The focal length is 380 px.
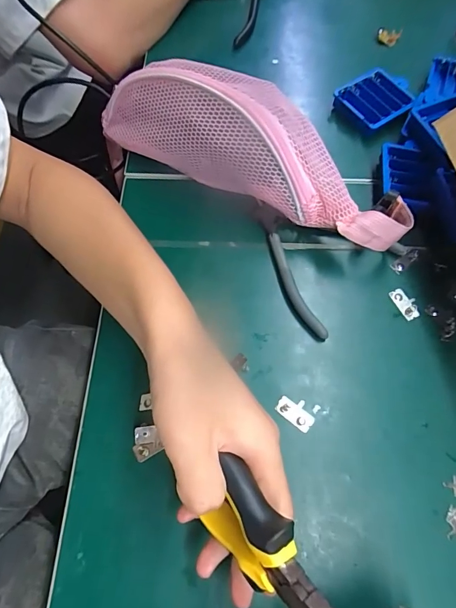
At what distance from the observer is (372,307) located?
1.090ft

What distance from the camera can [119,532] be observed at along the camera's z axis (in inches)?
10.29

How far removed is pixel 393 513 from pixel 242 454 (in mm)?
144

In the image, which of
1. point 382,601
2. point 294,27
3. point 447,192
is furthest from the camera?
point 294,27

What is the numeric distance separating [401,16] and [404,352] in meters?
0.476

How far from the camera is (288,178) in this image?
0.310m

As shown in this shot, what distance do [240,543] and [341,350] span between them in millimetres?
168

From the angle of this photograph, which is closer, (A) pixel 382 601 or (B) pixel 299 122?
(A) pixel 382 601

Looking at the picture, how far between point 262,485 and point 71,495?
0.500ft

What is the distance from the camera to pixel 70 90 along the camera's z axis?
0.580 meters

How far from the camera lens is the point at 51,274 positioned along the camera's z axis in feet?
4.089

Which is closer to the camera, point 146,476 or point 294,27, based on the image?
point 146,476

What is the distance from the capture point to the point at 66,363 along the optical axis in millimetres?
395

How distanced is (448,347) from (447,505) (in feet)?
0.395

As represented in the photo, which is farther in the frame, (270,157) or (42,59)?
(42,59)

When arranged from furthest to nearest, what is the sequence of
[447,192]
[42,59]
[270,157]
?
[42,59] > [447,192] > [270,157]

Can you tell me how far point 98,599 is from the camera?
0.791 ft

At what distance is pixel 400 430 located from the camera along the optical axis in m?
0.290

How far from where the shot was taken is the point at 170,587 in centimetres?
24.8

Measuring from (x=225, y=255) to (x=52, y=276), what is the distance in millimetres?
1074

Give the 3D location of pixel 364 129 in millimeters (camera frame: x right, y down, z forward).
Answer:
(147, -189, 408)

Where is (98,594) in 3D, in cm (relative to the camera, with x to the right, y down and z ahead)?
(-8.3, 18.7, 24.2)

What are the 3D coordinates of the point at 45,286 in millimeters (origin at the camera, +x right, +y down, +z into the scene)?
(-615, -57, 1261)
